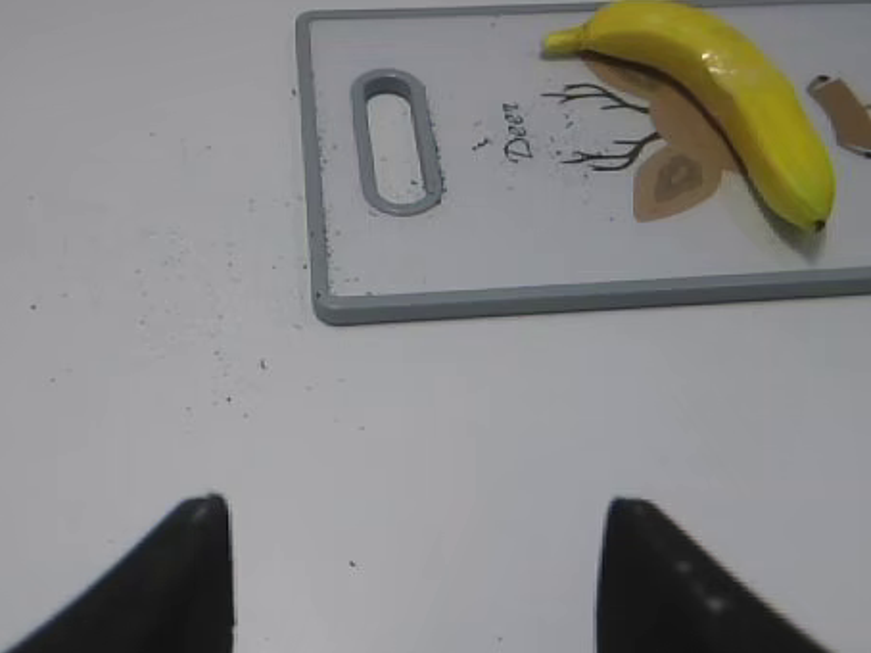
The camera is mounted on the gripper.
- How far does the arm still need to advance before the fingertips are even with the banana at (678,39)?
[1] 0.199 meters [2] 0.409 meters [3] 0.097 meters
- [2] 0.409 meters
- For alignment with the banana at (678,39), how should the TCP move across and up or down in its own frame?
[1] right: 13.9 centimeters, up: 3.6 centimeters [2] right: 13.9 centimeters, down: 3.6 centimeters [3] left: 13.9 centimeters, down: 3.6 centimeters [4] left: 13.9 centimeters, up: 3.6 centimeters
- [1] right: 13.9 centimeters, up: 3.6 centimeters
